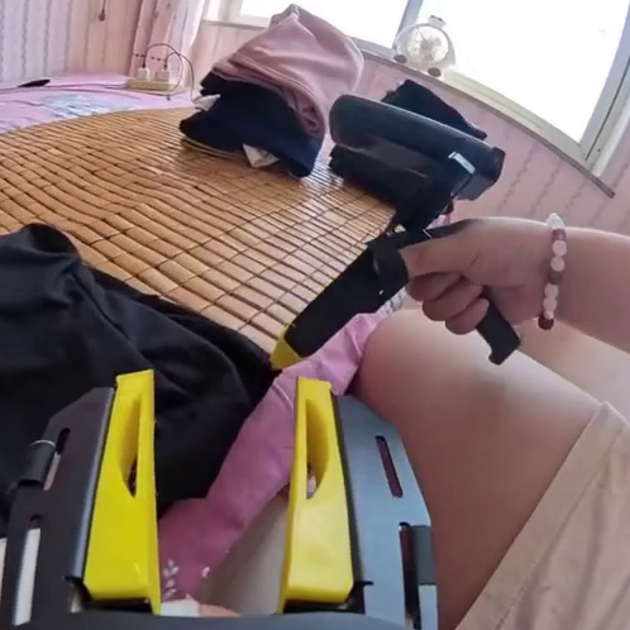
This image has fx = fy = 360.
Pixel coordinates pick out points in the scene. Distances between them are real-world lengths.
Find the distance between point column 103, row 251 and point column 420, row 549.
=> 332 mm
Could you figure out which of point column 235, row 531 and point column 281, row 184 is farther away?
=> point column 281, row 184
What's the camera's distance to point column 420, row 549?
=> 67 mm
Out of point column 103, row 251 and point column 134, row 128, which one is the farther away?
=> point column 134, row 128
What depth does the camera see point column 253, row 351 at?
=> 225 mm
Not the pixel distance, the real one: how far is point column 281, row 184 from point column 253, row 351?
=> 405 mm
